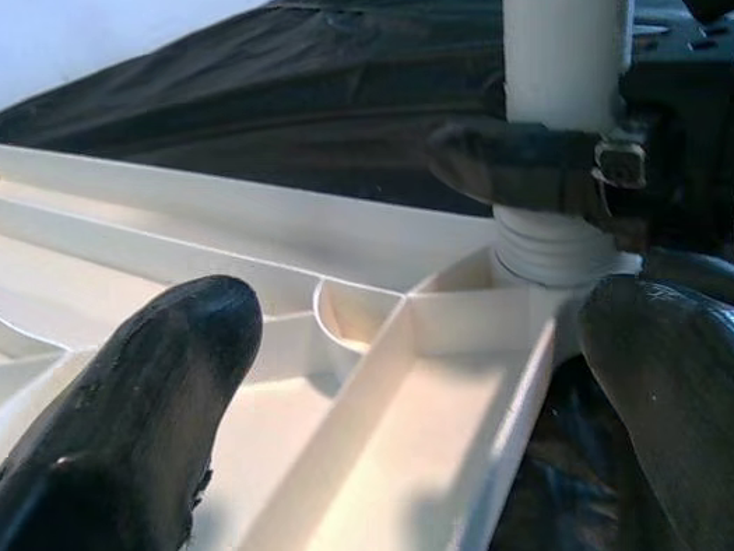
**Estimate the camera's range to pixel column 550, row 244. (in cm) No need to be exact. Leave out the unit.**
19

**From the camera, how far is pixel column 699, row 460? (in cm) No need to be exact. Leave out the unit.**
7

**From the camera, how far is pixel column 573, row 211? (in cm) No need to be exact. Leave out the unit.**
16

